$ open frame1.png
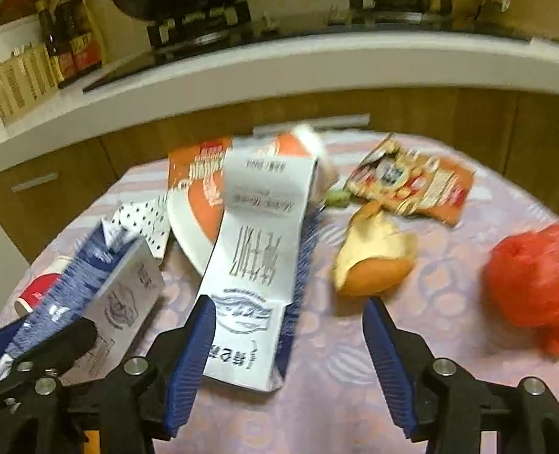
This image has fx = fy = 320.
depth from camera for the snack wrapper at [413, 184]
27.3 cm

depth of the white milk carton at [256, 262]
17.8 cm

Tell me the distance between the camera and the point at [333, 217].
27.0 cm

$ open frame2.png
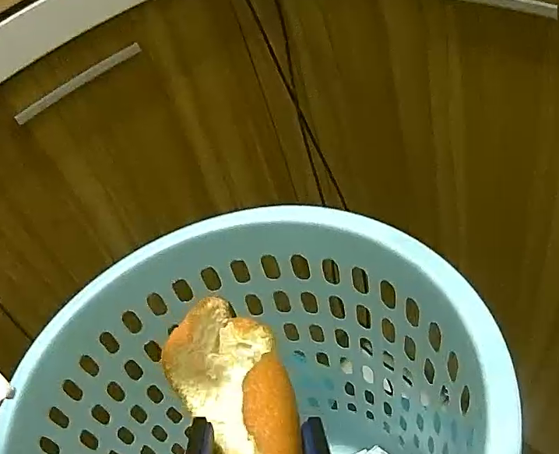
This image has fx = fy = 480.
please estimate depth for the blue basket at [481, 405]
17.4 cm

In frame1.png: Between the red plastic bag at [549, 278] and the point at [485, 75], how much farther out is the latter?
19.5 cm

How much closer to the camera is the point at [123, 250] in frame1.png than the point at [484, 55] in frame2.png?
19.5 cm

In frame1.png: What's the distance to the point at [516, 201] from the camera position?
24.6 cm

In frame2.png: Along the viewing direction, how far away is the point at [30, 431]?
23.2 cm

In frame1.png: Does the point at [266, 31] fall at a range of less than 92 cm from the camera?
yes

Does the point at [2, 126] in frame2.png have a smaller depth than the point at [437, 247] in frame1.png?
no

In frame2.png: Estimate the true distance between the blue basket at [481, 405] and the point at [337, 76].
43.7 cm

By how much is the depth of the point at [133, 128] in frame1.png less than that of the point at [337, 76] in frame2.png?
14.2 cm

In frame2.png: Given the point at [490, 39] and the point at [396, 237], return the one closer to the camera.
the point at [396, 237]

